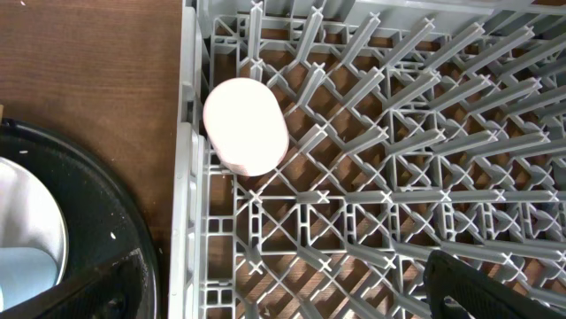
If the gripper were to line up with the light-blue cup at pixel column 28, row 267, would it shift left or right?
left
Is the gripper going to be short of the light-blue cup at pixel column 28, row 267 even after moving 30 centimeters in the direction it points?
No.
